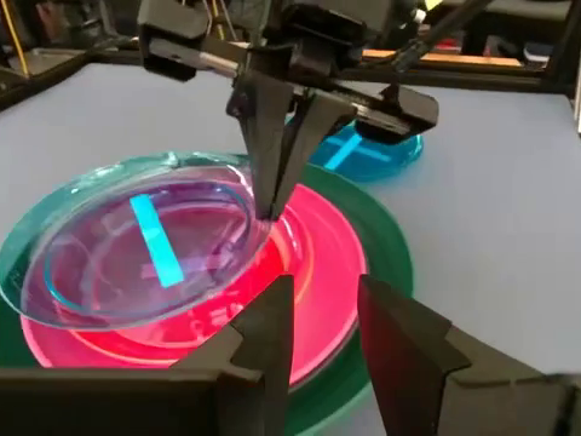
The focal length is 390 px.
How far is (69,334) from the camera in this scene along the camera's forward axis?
7.41 inches

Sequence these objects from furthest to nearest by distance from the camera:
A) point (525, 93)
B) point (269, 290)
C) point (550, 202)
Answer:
point (525, 93) → point (550, 202) → point (269, 290)

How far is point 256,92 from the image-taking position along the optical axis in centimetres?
20.3

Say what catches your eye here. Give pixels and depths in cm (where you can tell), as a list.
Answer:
- medium pink plate [320,247]: 24.1 cm
- small translucent blue plate [127,242]

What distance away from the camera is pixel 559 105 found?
50.6cm

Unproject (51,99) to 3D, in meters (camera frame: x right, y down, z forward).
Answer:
(-0.337, -0.166, 0.547)

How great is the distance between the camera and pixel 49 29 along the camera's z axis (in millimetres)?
3514

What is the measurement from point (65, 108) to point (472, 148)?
0.515 meters

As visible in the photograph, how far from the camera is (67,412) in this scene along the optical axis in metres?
0.035

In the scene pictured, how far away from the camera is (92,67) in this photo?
65.5cm

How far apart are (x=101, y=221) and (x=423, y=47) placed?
1.612ft

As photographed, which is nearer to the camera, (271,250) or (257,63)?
(257,63)

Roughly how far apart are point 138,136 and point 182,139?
0.055 metres

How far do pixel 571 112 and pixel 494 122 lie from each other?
11.4 centimetres

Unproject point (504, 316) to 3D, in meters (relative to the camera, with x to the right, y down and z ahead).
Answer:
(0.139, 0.064, 0.254)

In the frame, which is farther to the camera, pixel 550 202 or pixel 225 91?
pixel 225 91

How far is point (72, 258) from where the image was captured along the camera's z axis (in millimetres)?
216

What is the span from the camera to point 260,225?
0.229m
